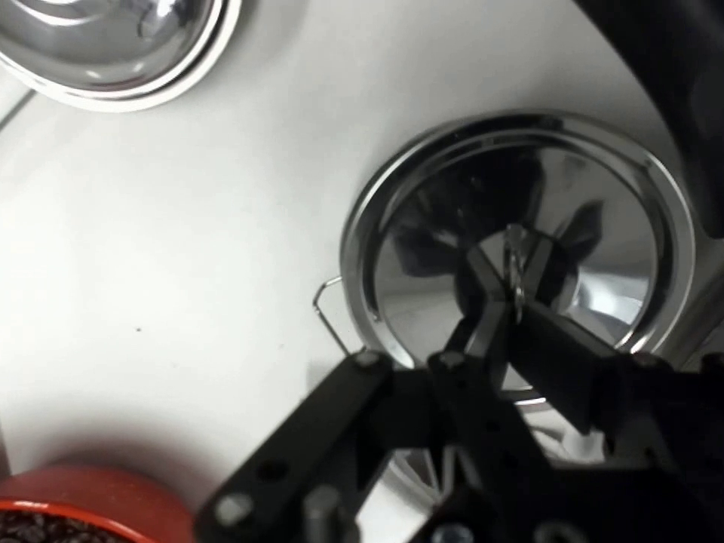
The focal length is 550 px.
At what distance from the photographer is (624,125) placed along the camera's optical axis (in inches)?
7.91

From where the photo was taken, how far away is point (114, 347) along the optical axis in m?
0.28

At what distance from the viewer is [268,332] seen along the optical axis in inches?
10.24

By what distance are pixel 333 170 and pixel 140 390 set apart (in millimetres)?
152

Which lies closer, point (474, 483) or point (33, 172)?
point (474, 483)

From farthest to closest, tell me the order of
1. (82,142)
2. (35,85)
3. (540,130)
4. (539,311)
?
1. (82,142)
2. (35,85)
3. (540,130)
4. (539,311)

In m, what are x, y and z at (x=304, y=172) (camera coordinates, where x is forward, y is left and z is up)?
(0.226, 0.023, 0.040)

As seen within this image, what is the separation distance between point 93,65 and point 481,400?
17.3 cm

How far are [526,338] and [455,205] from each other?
0.06 metres

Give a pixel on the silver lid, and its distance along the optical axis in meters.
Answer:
(513,204), 0.185 meters

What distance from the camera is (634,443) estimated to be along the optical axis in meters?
0.12

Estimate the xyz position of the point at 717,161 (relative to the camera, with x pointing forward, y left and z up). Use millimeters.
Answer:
(134, -90, 28)

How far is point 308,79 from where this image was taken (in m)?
0.21

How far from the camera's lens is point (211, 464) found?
0.30 metres

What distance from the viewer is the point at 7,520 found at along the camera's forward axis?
248 mm

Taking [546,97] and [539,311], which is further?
[546,97]

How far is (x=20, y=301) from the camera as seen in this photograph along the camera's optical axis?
10.70 inches

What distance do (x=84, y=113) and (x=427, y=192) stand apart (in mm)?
141
